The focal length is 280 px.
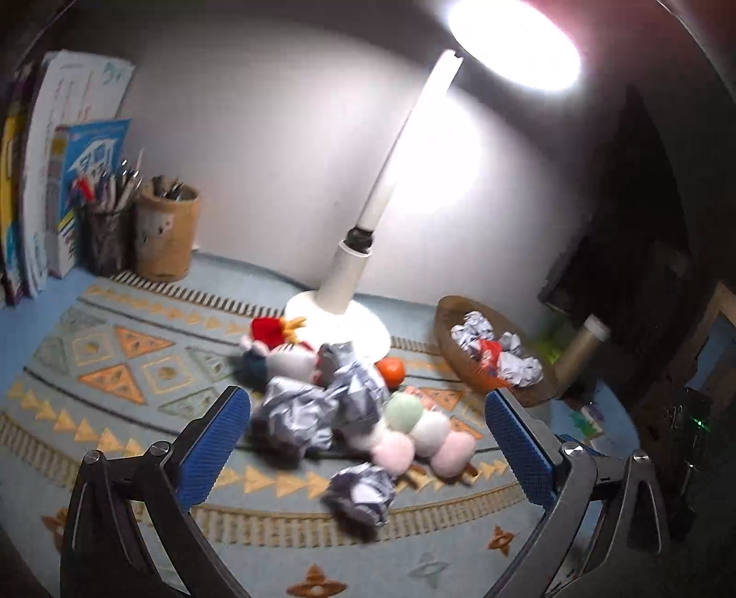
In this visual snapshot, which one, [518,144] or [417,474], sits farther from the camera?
[518,144]

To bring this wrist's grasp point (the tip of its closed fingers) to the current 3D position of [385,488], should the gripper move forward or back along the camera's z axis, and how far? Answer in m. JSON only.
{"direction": "forward", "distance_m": 0.060}

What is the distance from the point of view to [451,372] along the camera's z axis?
44.2 centimetres

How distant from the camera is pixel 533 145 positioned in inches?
15.61

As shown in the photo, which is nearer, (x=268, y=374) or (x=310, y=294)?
(x=268, y=374)

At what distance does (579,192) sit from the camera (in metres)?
0.461

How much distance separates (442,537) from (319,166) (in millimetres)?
479

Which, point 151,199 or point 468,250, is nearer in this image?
point 151,199

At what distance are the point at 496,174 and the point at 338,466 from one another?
500mm

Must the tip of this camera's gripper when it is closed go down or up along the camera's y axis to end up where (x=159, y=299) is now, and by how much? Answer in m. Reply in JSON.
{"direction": "up", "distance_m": 0.046}

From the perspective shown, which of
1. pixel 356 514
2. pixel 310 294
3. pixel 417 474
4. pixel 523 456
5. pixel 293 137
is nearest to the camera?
pixel 523 456

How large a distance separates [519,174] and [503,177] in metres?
0.040

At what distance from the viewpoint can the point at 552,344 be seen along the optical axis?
25.84 inches

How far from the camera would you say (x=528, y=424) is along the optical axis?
0.254 feet

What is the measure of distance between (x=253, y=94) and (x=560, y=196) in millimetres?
600

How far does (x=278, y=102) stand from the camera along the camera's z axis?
1.008 feet

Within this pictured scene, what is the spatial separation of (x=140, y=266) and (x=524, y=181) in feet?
2.154

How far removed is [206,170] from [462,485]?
536 millimetres

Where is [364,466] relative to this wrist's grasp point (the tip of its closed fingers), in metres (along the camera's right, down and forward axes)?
(0.000, 0.091, 0.070)

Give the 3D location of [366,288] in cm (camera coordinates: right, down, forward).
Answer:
(0.3, -3.7, 50.9)

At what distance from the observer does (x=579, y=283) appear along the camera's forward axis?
43.8cm

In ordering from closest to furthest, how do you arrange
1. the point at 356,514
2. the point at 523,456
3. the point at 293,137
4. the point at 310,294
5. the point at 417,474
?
the point at 523,456 < the point at 356,514 < the point at 417,474 < the point at 293,137 < the point at 310,294

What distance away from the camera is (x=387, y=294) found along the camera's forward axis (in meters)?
0.524

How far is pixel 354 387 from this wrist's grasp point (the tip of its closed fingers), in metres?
0.105

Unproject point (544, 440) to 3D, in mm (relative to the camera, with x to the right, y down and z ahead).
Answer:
(56, 41, 68)

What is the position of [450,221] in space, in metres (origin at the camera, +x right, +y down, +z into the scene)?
(0.149, -0.151, 0.463)

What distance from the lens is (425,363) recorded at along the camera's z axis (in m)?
0.435
